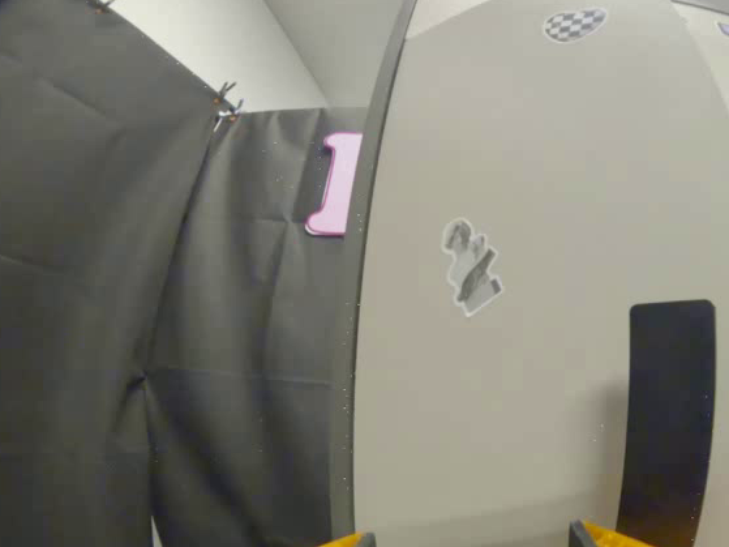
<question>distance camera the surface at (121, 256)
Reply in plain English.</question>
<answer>Somewhere near 87.8cm.</answer>
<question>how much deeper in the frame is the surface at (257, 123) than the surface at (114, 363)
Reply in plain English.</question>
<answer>38.6cm more distance.</answer>
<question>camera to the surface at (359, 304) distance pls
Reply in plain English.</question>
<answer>The surface at (359, 304) sits about 32.1cm away.</answer>
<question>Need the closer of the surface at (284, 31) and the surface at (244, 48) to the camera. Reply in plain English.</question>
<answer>The surface at (244, 48) is closer.</answer>
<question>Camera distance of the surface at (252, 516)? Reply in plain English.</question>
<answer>Roughly 77.4cm from the viewpoint.</answer>
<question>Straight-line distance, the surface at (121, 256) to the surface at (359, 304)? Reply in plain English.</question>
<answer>Looks like 81.1cm.</answer>
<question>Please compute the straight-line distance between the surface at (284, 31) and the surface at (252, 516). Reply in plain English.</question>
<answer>Somewhere around 271.7cm.</answer>
